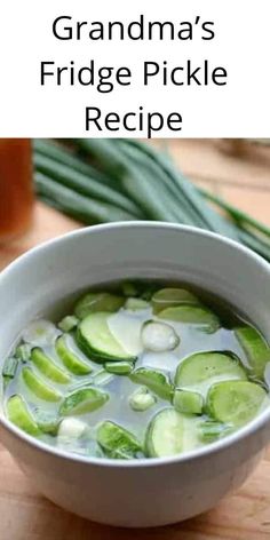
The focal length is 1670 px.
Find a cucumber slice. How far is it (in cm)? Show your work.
Location: (208, 370)
Opposite edges: (175, 375), (240, 364)
Size in the image = √((240 - 175)² + (375 - 364)²) = 66 px
Actual size ≈ 4.0 cm
Distance from the camera = focal length · actual size / size in the image = 1670 · 4.0 / 66 = 101.2 cm
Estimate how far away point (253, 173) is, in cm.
125.7
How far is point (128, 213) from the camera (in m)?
1.214
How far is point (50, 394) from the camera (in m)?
0.999
